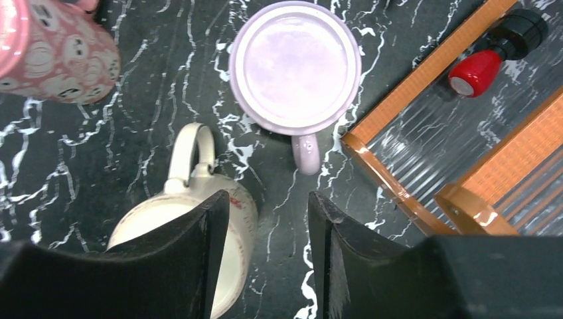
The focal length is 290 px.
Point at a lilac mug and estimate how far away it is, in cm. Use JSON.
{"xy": [295, 66], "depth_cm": 21.9}
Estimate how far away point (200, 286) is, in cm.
9.7
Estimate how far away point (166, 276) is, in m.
0.07
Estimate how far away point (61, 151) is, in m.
0.30
